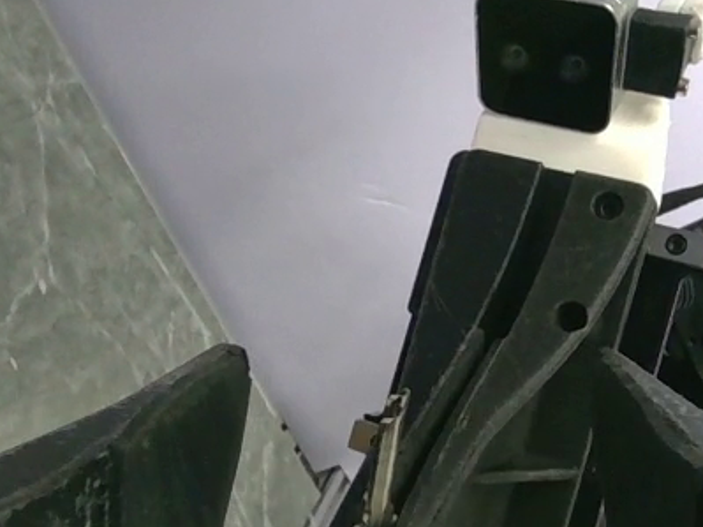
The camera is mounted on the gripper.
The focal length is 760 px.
| the spot at pixel (569, 2) depth | 198 millimeters |
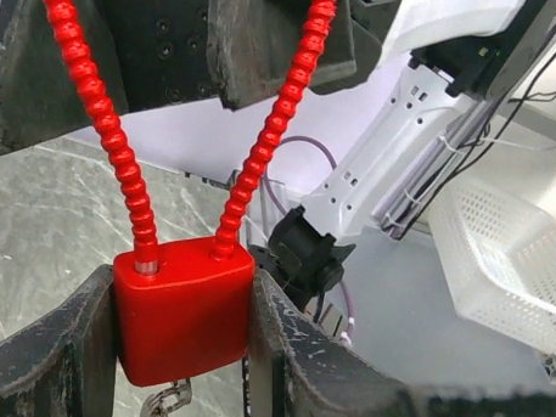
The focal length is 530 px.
| the spot at pixel (46, 251) depth | 581 millimeters |
